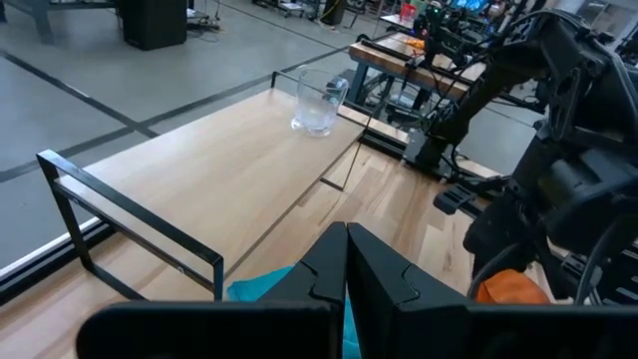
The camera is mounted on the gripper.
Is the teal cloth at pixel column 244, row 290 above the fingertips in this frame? No
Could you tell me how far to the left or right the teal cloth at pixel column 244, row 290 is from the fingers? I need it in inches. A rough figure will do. 4 inches to the left
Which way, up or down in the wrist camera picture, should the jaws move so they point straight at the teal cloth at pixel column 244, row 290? Down
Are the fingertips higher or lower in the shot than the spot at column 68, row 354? Higher
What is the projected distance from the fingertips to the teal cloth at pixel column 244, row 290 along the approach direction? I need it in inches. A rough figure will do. 9 inches
